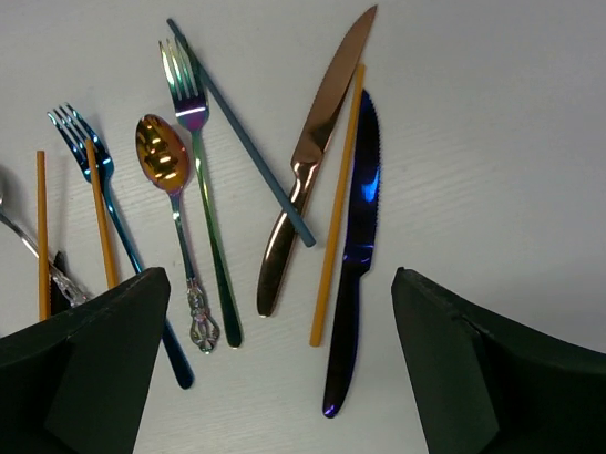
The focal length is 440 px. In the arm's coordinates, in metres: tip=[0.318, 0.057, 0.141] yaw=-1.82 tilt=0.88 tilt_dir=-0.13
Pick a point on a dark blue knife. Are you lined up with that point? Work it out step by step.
Dark blue knife: at (359, 249)
Where the gripper would land if it went straight down: (311, 251)
Offset right in the image: about 0.032 m
Offset up in the image: about 0.002 m
Image right, in the arm's axes = (cos(yaw), sin(yaw)) = (cos(-1.82), sin(-1.82)) = (-0.247, -0.969)
Image up, in the arm's axes = (-sin(yaw), cos(yaw)) = (0.969, -0.247)
Move = offset right * image right + offset up * image up = 0.032 * (-0.247, -0.969) + 0.002 * (0.969, -0.247) = (-0.006, -0.032) m
Goal = tip + move = (0.318, 0.057) + (-0.006, -0.032) = (0.312, 0.025) m
Distance to move = sqrt((-0.006)^2 + (-0.032)^2) = 0.033 m
Lined up (within 0.02 m)? 0.033 >= 0.02, so no
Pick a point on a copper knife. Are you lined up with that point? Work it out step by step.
Copper knife: at (315, 138)
Where the gripper would land if it went straight down: (311, 251)
Offset right in the image: about 0.004 m
Offset up in the image: about 0.074 m
Image right, in the arm's axes = (cos(yaw), sin(yaw)) = (cos(-1.82), sin(-1.82)) = (-0.247, -0.969)
Image up, in the arm's axes = (-sin(yaw), cos(yaw)) = (0.969, -0.247)
Move = offset right * image right + offset up * image up = 0.004 * (-0.247, -0.969) + 0.074 * (0.969, -0.247) = (0.071, -0.022) m
Goal = tip + move = (0.318, 0.057) + (0.071, -0.022) = (0.389, 0.035) m
Distance to move = sqrt(0.071^2 + (-0.022)^2) = 0.074 m
Lined up (within 0.02 m)? 0.074 >= 0.02, so no
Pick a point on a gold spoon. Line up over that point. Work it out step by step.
Gold spoon: at (162, 152)
Where the gripper would land if it went straight down: (311, 251)
Offset right in the image: about -0.094 m
Offset up in the image: about 0.066 m
Image right, in the arm's axes = (cos(yaw), sin(yaw)) = (cos(-1.82), sin(-1.82)) = (-0.247, -0.969)
Image up, in the arm's axes = (-sin(yaw), cos(yaw)) = (0.969, -0.247)
Move = offset right * image right + offset up * image up = -0.094 * (-0.247, -0.969) + 0.066 * (0.969, -0.247) = (0.087, 0.075) m
Goal = tip + move = (0.318, 0.057) + (0.087, 0.075) = (0.405, 0.132) m
Distance to move = sqrt(0.087^2 + 0.075^2) = 0.115 m
Lined up to begin with (within 0.02 m)? 0.115 >= 0.02, so no
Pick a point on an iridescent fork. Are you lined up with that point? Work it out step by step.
Iridescent fork: at (65, 119)
Where the gripper would land if it went straight down: (311, 251)
Offset right in the image: about -0.175 m
Offset up in the image: about 0.095 m
Image right, in the arm's axes = (cos(yaw), sin(yaw)) = (cos(-1.82), sin(-1.82)) = (-0.247, -0.969)
Image up, in the arm's axes = (-sin(yaw), cos(yaw)) = (0.969, -0.247)
Move = offset right * image right + offset up * image up = -0.175 * (-0.247, -0.969) + 0.095 * (0.969, -0.247) = (0.135, 0.146) m
Goal = tip + move = (0.318, 0.057) + (0.135, 0.146) = (0.453, 0.203) m
Distance to move = sqrt(0.135^2 + 0.146^2) = 0.199 m
Lined up (within 0.02 m)? 0.199 >= 0.02, so no
